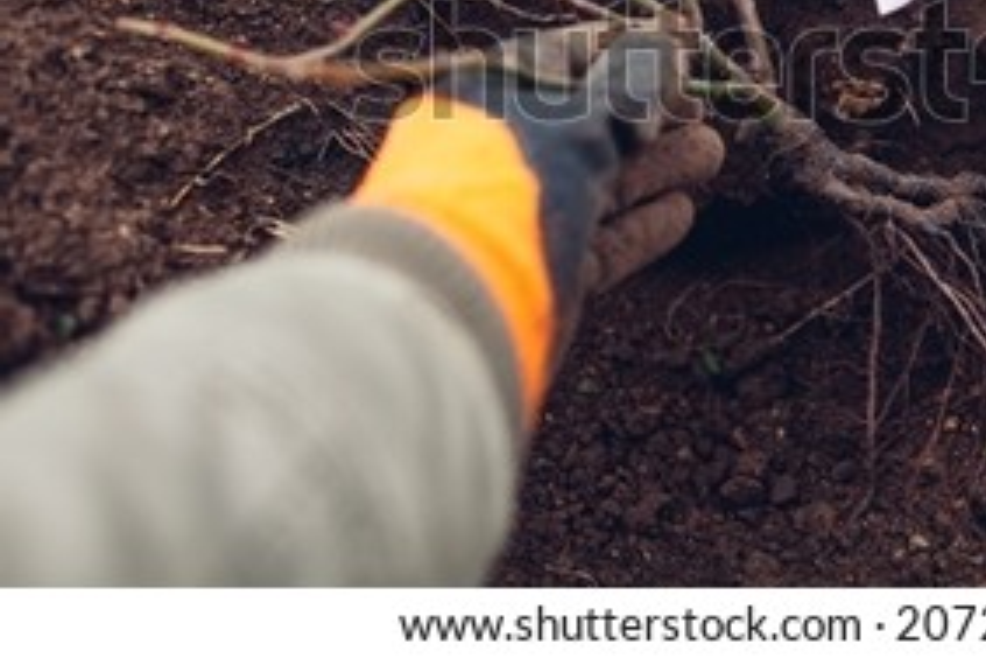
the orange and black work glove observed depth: 1015 mm
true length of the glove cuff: 114 mm
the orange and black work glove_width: 93 mm
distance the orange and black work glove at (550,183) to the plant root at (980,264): 340 mm
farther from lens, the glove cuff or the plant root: the plant root
